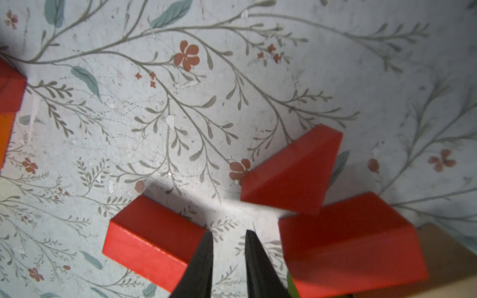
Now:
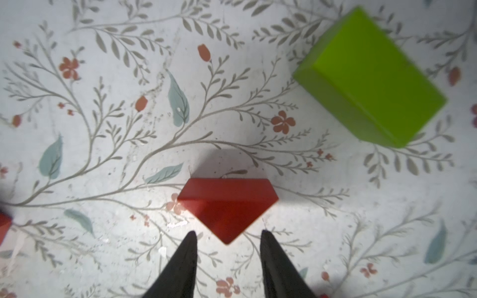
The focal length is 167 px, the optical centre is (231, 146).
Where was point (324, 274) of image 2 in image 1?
[372, 162]
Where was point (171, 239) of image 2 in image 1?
[179, 105]
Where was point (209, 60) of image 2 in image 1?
out of view
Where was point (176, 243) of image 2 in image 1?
[184, 111]
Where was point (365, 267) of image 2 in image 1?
[437, 155]
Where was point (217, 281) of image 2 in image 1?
[230, 164]
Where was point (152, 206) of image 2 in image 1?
[159, 60]
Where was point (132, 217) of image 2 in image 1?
[137, 76]
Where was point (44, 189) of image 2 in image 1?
[51, 41]
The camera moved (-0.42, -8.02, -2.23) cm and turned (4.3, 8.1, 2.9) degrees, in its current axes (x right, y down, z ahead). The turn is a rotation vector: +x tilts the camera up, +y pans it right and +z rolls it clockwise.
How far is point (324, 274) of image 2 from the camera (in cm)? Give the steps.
Same point in image 1: (372, 162)
Lens distortion: small, but non-square pixels can throw off triangulation
Estimated depth: about 13.0 cm
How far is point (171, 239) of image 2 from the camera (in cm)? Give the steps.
Same point in image 1: (179, 105)
Lens distortion: small, but non-square pixels can throw off triangulation
Estimated depth: about 12.6 cm
